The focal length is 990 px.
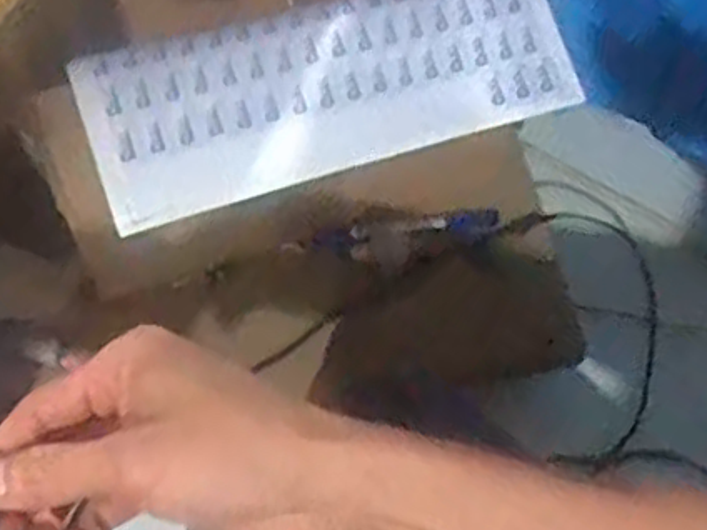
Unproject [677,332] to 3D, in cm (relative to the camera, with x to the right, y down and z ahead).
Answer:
(25.0, 5.2, 74.8)

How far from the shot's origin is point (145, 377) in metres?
0.347

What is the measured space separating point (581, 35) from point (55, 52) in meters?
0.357

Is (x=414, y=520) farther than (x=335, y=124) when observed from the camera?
No

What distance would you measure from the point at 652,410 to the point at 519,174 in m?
0.207

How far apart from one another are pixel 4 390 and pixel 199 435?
32.5cm

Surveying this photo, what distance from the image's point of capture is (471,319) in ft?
2.199

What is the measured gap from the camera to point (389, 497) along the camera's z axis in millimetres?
344

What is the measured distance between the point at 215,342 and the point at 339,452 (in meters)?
0.350

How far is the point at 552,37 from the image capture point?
0.538m

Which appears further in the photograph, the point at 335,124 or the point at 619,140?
the point at 619,140

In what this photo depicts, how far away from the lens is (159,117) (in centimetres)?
50.4

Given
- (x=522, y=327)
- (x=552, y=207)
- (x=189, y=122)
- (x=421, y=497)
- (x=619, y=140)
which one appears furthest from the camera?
(x=552, y=207)

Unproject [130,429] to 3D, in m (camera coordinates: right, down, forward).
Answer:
(-0.074, 0.055, 0.337)

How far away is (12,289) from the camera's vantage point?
26.59 inches

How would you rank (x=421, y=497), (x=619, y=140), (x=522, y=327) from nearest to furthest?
(x=421, y=497) → (x=522, y=327) → (x=619, y=140)

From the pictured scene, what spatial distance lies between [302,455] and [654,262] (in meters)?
0.484

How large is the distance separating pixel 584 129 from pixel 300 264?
249 millimetres

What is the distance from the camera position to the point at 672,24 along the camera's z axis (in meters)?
0.608

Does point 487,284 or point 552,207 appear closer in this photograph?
point 487,284

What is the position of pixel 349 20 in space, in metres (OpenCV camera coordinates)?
(-0.002, -0.131, 0.526)

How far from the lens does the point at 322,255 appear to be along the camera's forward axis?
26.74 inches

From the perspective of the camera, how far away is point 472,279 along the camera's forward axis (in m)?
0.672
